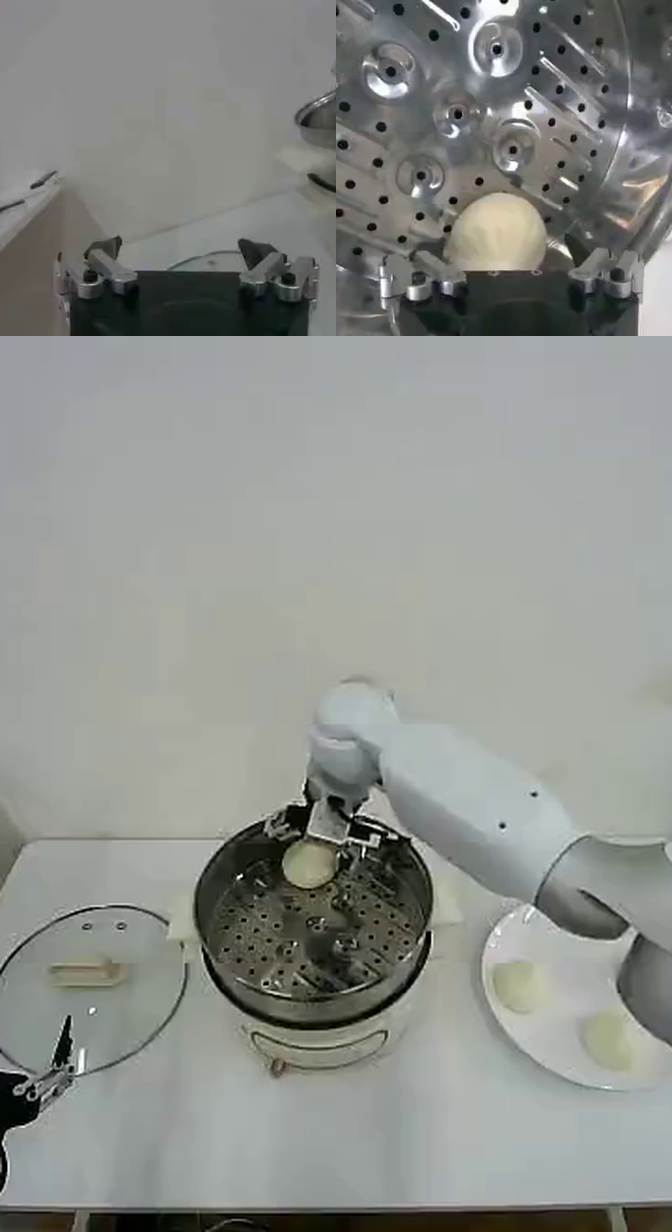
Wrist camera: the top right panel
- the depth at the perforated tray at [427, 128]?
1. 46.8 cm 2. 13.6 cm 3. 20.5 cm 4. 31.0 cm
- 3.
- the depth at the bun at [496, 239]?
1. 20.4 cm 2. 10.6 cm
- 1.
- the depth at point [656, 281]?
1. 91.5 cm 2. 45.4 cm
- 2.
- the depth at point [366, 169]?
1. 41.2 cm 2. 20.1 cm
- 2.
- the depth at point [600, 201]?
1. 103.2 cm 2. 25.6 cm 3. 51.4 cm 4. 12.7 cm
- 2.
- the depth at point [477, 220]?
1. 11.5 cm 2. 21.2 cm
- 2.
